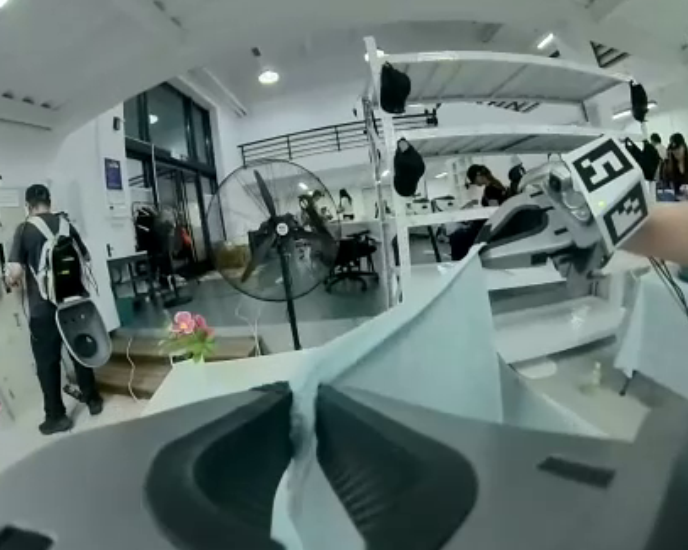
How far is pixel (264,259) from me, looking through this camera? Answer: 131.0 cm
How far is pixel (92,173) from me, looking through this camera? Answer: 208.0 cm
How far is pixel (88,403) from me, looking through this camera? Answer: 119.4 cm
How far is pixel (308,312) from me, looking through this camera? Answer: 222.0 cm
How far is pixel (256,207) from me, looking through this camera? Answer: 125.7 cm
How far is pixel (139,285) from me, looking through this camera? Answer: 292.7 cm
